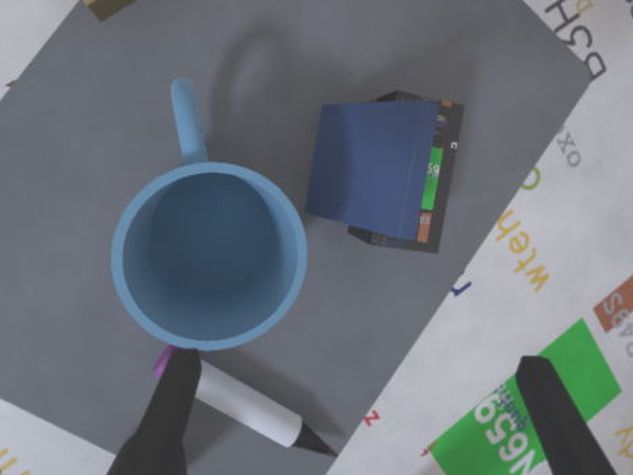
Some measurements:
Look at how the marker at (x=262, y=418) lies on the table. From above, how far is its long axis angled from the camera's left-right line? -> 36°
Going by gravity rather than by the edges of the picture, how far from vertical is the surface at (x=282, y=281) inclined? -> 1°
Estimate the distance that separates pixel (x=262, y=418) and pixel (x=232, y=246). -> 0.101m
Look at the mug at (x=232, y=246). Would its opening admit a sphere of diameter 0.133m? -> No
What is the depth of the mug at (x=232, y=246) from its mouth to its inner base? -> 0.072m
